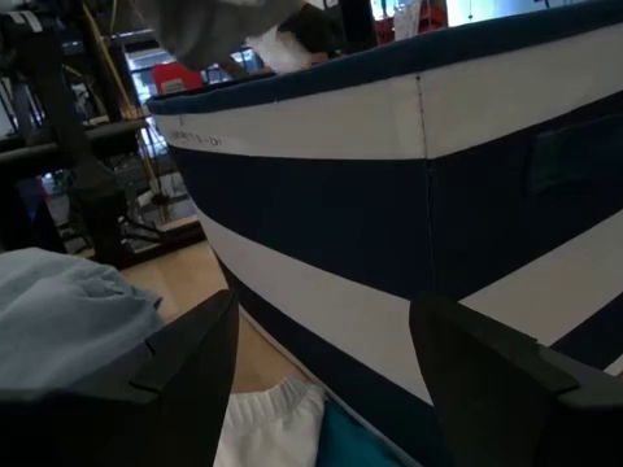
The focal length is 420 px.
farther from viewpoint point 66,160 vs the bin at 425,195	Point 66,160
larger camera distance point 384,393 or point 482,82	Point 384,393
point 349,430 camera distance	11.7 in
